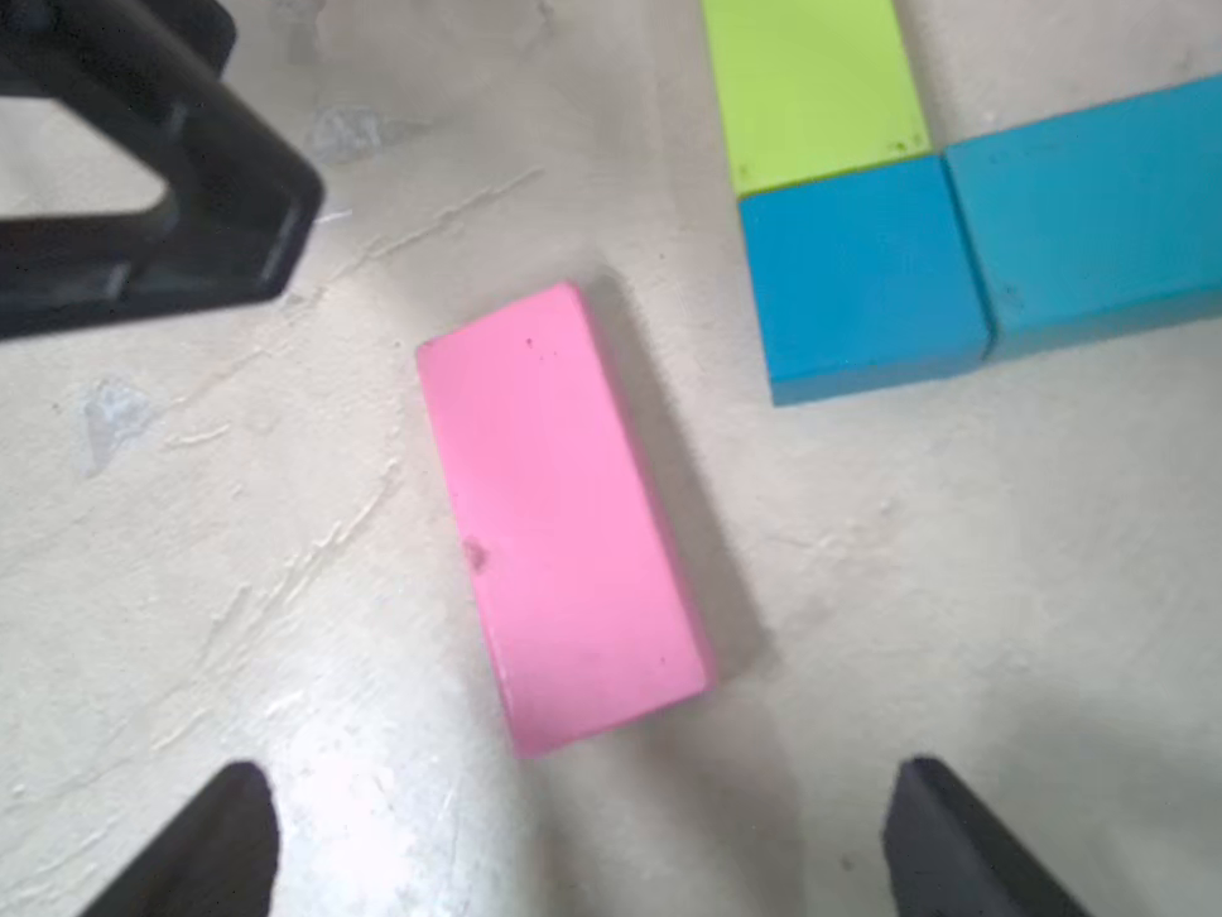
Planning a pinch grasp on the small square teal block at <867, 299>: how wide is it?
3.0 cm
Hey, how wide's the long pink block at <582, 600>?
2.8 cm
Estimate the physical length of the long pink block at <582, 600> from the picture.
5.9 cm
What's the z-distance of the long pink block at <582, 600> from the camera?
11.9 cm
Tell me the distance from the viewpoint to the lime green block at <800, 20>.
14.0 cm
